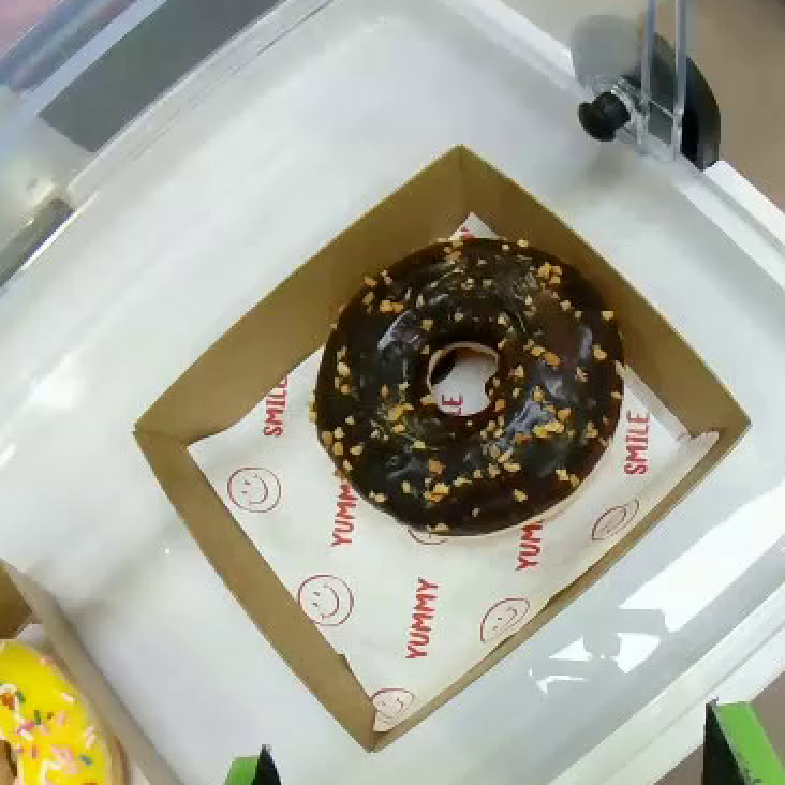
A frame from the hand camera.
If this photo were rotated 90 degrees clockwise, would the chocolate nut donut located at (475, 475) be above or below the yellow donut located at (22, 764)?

Below.

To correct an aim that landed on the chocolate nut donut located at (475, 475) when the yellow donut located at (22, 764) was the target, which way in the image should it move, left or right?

Left.

